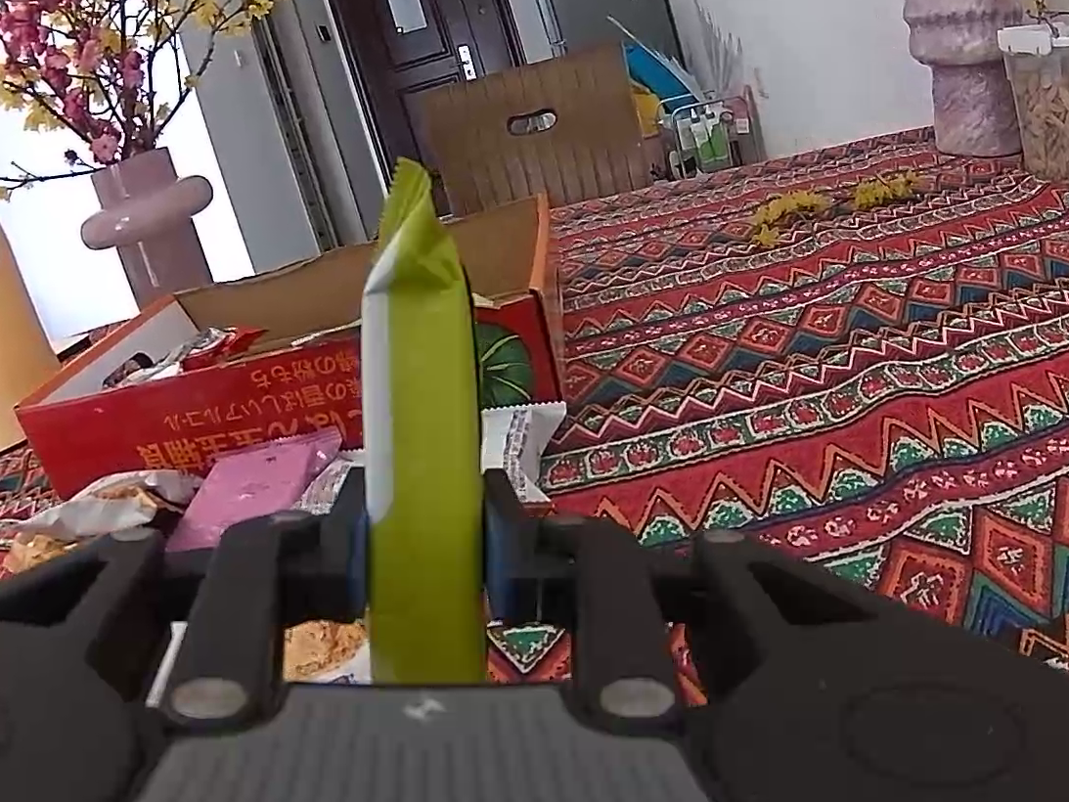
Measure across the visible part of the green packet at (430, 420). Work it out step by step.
Physical span ≈ 1.9 cm
Endpoints: (363, 422), (482, 420)
Span in the image = √((482 - 363)² + (422 - 420)²) = 119 px
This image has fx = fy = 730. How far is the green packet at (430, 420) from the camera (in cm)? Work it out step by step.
Depth = focal length × physical span / span in the image = 730 × 1.9 / 119 = 11.7 cm
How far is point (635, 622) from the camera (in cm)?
7.0
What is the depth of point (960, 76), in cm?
52.4
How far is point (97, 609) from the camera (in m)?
0.069
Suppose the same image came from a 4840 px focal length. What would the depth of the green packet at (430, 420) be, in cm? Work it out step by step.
Depth = focal length × physical span / span in the image = 4840 × 1.9 / 119 = 77.3 cm
